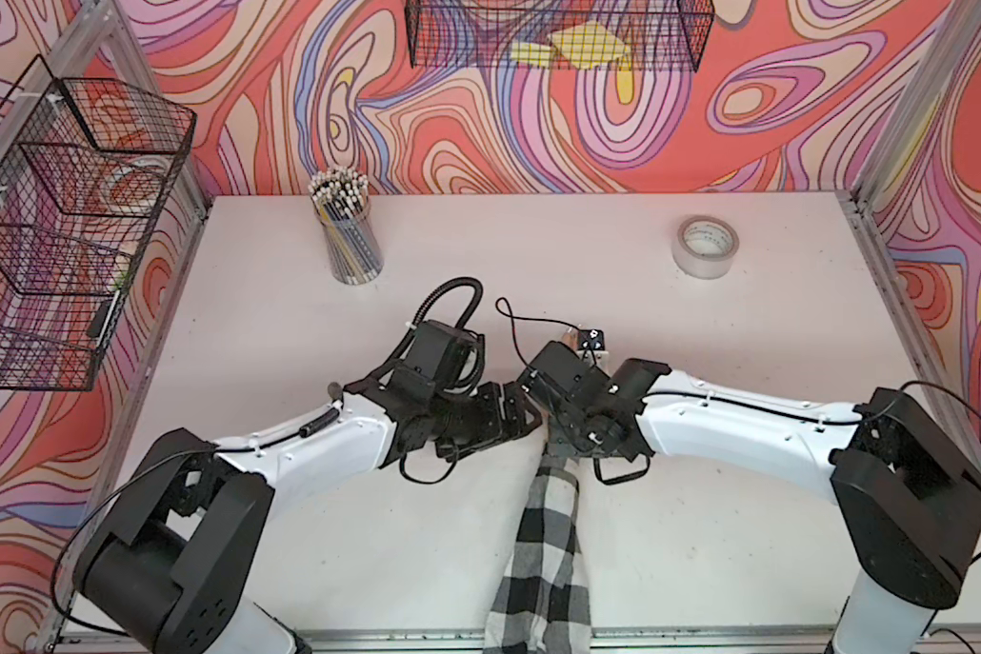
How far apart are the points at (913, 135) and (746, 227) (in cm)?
29.8
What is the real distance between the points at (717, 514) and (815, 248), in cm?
50.6
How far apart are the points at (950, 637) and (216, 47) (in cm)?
115.8
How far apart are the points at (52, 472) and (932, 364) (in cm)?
124.3
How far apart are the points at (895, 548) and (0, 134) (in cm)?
92.7
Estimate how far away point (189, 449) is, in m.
0.478
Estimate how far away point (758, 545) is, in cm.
85.2
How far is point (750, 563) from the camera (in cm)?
84.6
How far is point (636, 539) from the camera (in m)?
0.862
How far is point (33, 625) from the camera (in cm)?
82.9
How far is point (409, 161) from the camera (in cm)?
121.5
